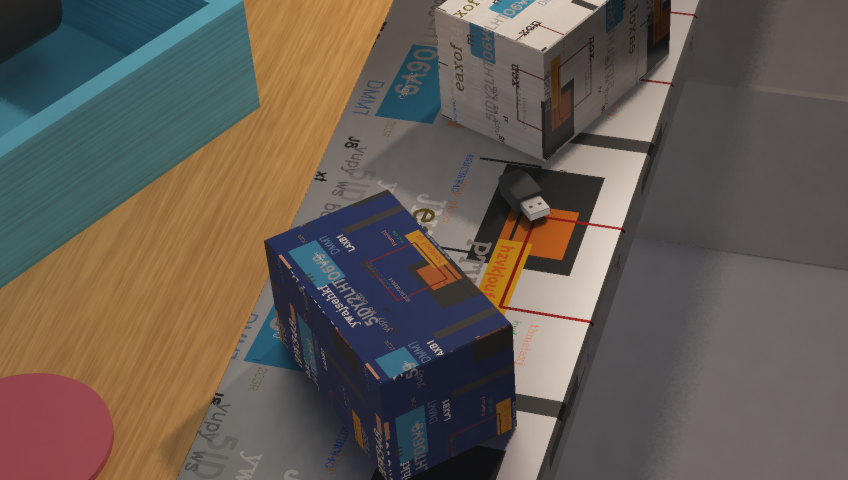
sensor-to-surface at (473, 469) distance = 80.2 cm
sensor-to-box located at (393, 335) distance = 77.4 cm
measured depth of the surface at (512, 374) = 79.5 cm
